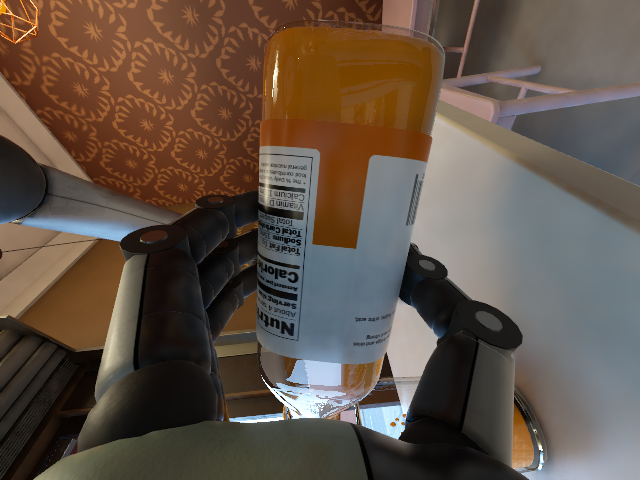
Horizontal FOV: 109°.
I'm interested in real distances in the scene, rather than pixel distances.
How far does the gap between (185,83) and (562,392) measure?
7.194 ft

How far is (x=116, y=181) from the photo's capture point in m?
2.05

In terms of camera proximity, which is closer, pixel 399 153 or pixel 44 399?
pixel 399 153

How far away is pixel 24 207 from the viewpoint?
0.24 meters

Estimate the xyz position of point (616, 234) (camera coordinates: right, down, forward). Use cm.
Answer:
(12.8, -0.2, 9.8)

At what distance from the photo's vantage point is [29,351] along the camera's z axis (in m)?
0.92

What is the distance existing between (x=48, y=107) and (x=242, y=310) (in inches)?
82.53

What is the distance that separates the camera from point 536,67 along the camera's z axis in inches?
33.55

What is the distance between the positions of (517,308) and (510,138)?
121 mm

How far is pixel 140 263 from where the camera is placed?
0.06 meters

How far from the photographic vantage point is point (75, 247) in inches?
71.52

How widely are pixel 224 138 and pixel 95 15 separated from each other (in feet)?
3.00

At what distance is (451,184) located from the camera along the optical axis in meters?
0.22

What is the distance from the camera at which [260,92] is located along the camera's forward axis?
1672mm

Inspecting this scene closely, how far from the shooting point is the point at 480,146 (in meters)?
0.17

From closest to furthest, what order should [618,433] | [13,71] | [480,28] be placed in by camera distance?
[618,433], [480,28], [13,71]

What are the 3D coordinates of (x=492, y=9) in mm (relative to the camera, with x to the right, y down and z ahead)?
(783, -1047, 1035)

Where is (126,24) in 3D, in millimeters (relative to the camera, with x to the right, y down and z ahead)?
(-1190, -1325, 1401)

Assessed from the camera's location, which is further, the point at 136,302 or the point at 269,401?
the point at 269,401

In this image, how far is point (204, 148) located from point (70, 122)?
950 millimetres

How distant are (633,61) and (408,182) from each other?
106.6cm

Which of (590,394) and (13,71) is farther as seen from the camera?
(13,71)

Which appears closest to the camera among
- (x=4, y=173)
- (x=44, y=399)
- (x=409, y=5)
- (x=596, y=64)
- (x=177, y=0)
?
(x=4, y=173)
